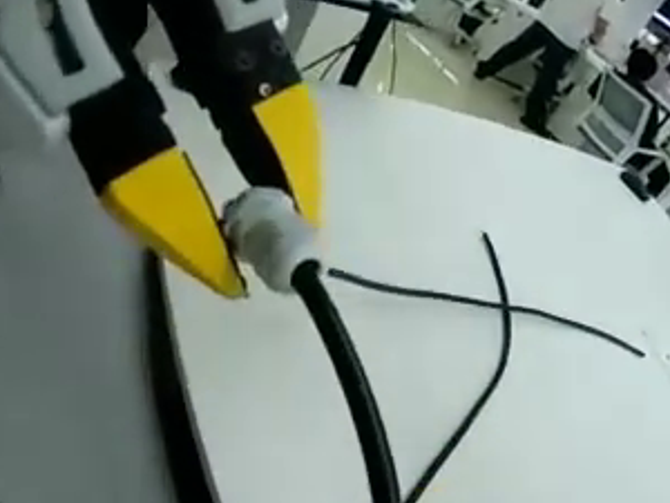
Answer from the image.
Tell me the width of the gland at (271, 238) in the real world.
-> 2.1 cm
